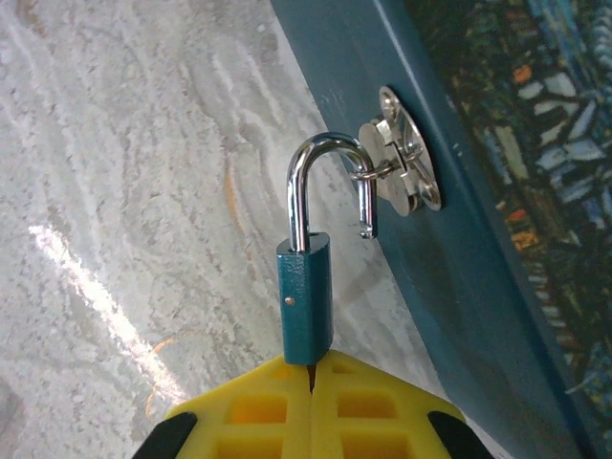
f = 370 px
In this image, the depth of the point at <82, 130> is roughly 12 centimetres.
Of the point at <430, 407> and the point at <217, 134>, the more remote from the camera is the point at <217, 134>.
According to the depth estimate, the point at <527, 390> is 7 centimetres from the camera.
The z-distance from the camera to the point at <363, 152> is 8 centimetres.
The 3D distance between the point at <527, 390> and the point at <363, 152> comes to 6 centimetres.
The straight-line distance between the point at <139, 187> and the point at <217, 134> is 3 centimetres.
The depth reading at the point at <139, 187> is 12 centimetres.
